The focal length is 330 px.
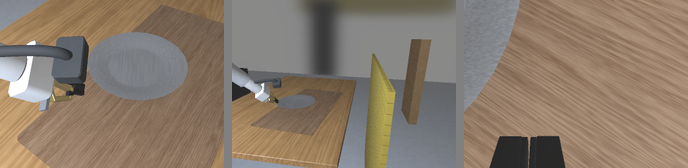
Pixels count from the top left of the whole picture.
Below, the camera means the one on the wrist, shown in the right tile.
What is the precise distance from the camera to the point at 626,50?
0.660ft

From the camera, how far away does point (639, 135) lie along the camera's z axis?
0.193 meters

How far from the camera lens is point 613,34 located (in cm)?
20.4

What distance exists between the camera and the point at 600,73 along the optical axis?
0.204 m

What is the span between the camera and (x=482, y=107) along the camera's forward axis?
224 millimetres

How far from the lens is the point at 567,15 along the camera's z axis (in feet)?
0.703

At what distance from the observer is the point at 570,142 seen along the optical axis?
0.669ft
